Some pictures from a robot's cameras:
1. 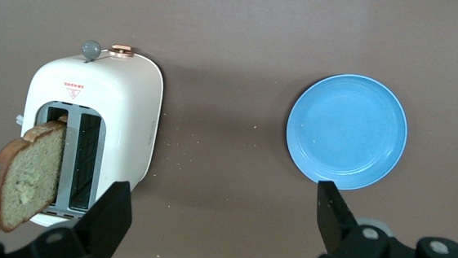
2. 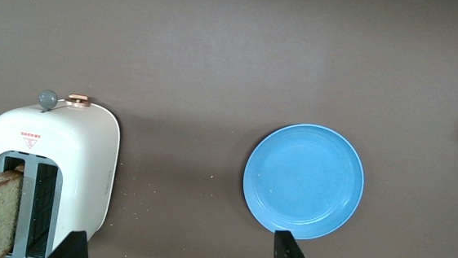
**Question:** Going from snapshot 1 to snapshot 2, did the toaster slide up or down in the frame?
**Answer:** down

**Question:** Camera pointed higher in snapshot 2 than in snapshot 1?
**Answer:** yes

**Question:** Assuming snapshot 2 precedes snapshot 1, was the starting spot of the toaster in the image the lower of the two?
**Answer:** yes

